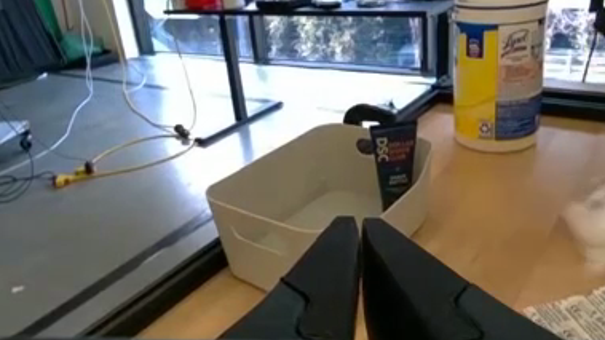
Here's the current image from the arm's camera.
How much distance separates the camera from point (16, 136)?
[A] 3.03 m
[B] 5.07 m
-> [A] 3.03 m
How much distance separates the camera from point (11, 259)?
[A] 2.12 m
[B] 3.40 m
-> [A] 2.12 m
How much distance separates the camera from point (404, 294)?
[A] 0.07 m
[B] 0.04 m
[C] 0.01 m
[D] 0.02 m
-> [A] 0.07 m
